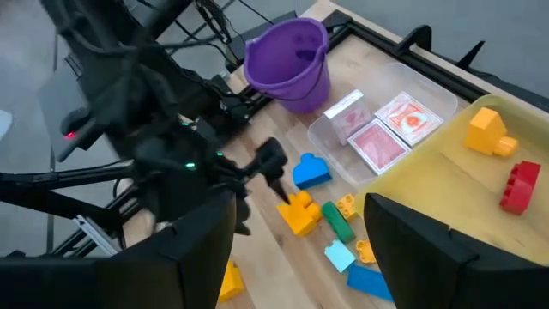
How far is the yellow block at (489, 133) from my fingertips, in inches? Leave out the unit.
15.5
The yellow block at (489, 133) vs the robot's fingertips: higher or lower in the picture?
higher
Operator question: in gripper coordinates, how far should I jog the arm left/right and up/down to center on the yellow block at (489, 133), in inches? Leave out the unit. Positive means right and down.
(11.2, 1.9)
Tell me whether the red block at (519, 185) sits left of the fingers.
no
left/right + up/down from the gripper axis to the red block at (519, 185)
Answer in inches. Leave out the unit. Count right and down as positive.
(11.8, 4.1)
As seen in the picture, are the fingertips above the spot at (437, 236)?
yes
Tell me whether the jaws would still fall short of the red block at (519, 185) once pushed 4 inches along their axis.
yes
